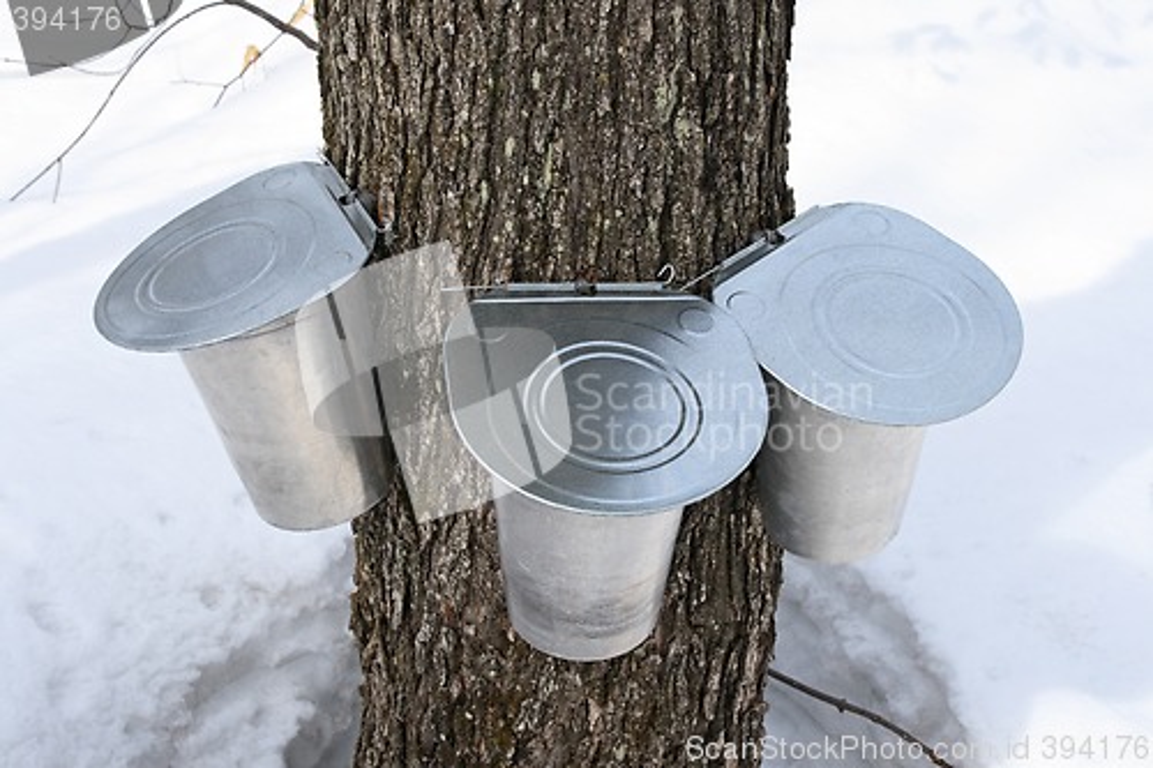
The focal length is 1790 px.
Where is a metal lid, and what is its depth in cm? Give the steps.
Pixel: (605, 395)
Opposite edges: (446, 370), (766, 420)
Size in pixels = √((766 - 446)² + (420 - 370)²) = 324 px
True size ≈ 29.0 cm
Depth = focal length × true size / size in pixels = 1790 × 29.0 / 324 = 160.2 cm
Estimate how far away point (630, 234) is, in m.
1.711
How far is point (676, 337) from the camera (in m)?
1.648
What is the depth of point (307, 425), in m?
1.714
